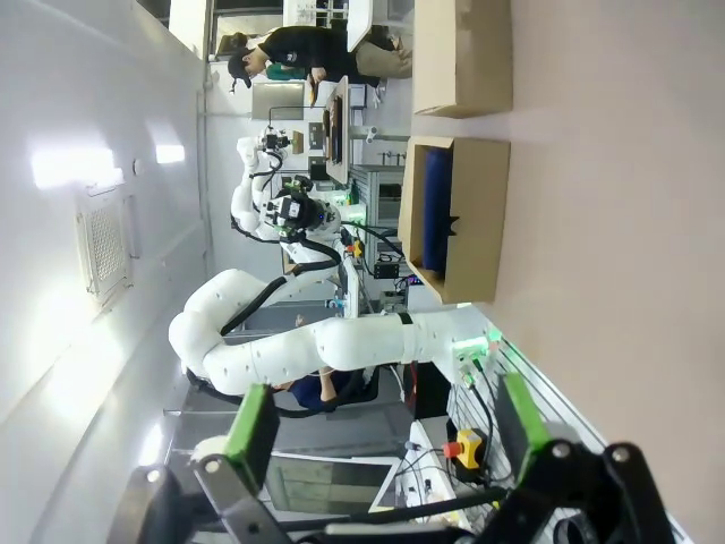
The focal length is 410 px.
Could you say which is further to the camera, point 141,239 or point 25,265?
point 141,239

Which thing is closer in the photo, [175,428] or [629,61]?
[629,61]

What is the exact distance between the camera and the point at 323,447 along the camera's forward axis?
345.1 cm

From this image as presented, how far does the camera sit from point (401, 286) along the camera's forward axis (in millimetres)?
2658

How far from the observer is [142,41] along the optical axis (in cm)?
276.1

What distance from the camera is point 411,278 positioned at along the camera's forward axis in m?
2.625

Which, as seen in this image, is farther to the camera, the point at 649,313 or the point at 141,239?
the point at 141,239

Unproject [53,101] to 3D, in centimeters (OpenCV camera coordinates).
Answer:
(-179.7, -103.2, 171.0)

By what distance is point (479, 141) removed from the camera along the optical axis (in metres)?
0.513

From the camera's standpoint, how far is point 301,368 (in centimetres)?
84.5

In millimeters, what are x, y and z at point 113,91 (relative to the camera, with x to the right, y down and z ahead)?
(-1883, -1418, 2434)

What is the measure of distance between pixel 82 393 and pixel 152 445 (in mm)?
1198

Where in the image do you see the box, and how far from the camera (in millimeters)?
[476,227], 553 millimeters

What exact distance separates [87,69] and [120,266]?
57.95 inches

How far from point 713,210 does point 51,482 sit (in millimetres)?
2617

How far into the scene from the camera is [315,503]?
45.75 inches

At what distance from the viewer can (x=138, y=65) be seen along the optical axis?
2788 mm

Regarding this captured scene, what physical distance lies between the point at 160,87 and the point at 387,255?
281.6 cm
